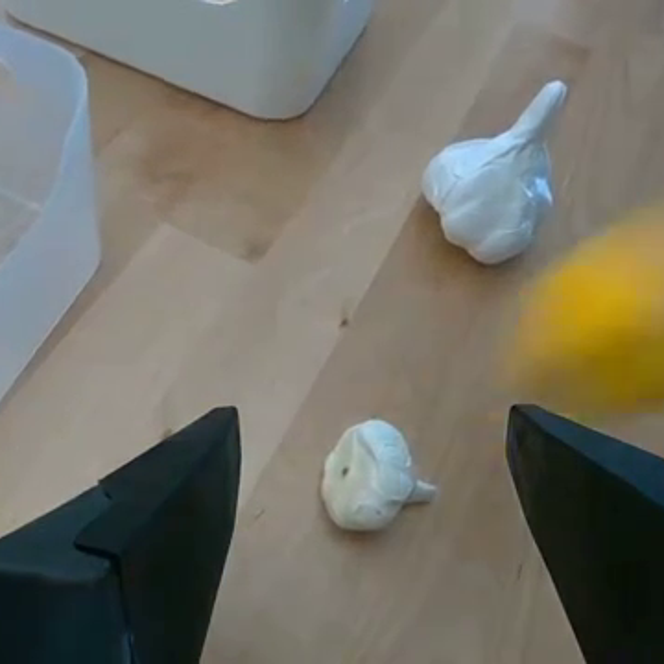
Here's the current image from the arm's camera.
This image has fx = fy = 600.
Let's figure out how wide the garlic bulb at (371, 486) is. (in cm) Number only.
3.2

